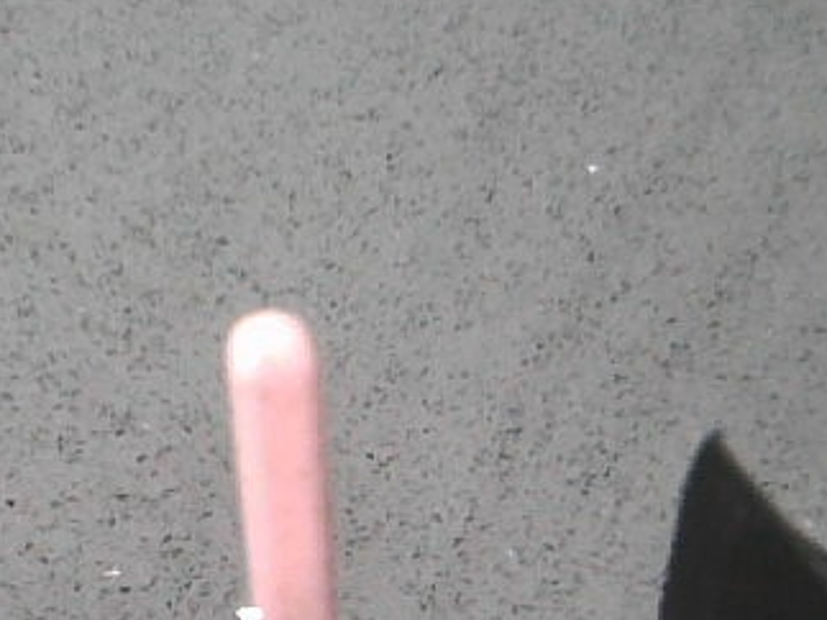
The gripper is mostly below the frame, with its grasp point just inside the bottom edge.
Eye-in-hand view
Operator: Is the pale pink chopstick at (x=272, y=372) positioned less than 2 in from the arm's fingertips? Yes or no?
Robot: yes
